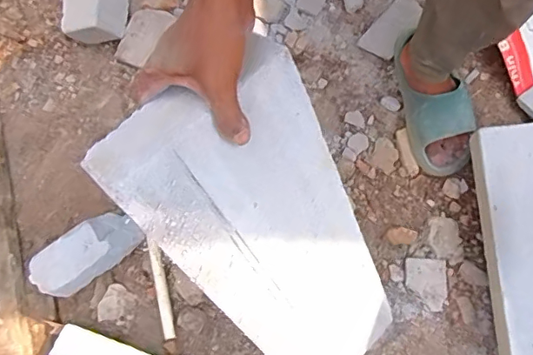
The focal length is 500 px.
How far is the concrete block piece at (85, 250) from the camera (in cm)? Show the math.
Endpoints: (35, 287), (132, 220)
Actual span ≈ 21.7 cm
Span in the image = √((132 − 35)² + (287 − 220)²) = 118 px
Distance = focal length × actual span ÷ span in the image = 500 × 21.7 ÷ 118 = 91.9 cm
